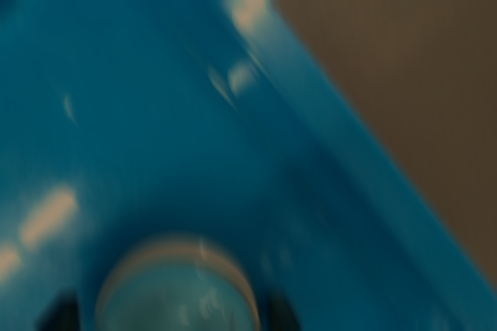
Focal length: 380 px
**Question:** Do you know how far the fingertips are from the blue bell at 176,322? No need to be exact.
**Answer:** About 5 cm

